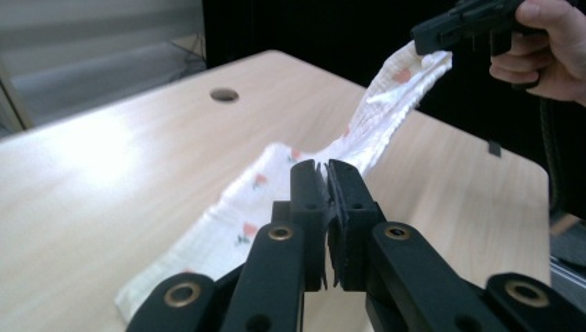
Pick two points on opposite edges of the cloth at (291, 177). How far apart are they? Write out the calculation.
True size ≈ 35.1 cm
Edges: (118, 305), (451, 60)
Size in the image = √((451 − 118)² + (305 − 60)²) = 413 px
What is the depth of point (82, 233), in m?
0.287
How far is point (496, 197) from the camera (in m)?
0.435
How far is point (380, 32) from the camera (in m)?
1.059
